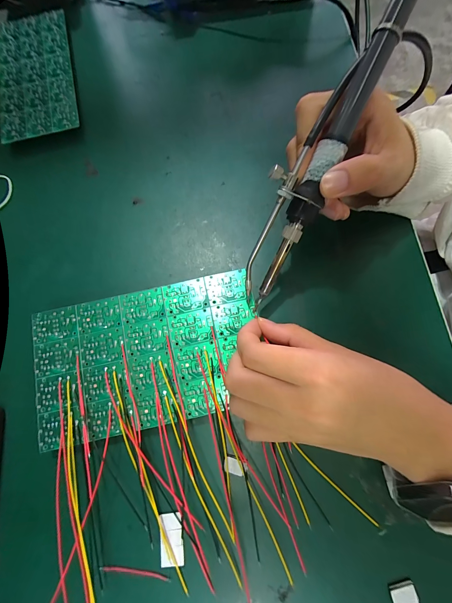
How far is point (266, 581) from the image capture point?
0.166 m

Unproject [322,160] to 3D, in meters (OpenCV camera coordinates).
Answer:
(0.058, -0.084, 0.160)

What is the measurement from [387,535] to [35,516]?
241mm

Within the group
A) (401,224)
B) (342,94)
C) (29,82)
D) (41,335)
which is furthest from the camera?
(29,82)

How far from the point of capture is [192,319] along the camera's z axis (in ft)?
0.657

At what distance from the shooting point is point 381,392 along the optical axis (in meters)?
0.143

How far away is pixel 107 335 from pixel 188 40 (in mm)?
331

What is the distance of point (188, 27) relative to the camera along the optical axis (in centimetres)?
30.3

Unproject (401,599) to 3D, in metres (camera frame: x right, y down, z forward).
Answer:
(0.109, 0.185, 0.159)

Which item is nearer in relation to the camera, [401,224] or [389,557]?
[389,557]

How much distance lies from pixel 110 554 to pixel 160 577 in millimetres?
38

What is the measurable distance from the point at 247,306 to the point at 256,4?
1.087ft

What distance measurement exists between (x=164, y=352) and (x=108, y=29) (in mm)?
385

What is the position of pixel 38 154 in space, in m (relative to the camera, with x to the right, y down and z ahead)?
(-0.182, -0.142, 0.250)

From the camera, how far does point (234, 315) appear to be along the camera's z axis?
201mm

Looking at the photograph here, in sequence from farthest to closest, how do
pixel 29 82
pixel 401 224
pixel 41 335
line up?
pixel 29 82, pixel 401 224, pixel 41 335

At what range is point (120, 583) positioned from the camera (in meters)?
0.163

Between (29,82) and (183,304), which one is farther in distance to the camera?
(29,82)

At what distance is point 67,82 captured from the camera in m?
0.270

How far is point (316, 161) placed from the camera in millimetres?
161

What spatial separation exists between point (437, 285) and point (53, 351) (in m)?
0.358

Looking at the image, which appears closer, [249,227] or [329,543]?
[329,543]

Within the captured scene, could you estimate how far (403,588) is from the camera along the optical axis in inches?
6.37
